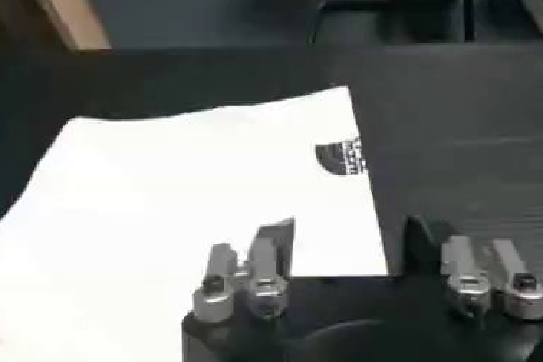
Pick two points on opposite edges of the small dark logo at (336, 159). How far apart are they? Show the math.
True span ≈ 2.4 cm
Edges: (319, 162), (362, 155)
Span in the image = √((362 − 319)² + (162 − 155)²) = 44 px
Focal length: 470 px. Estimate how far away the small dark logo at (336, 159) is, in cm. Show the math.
Distance from the camera = focal length × true span ÷ span in the image = 470 × 2.4 ÷ 44 = 25.6 cm
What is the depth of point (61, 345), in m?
0.197
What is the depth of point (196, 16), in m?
2.032
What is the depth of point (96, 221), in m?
0.245
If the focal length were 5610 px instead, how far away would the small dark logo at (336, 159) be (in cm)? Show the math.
Distance from the camera = focal length × true span ÷ span in the image = 5610 × 2.4 ÷ 44 = 306.0 cm
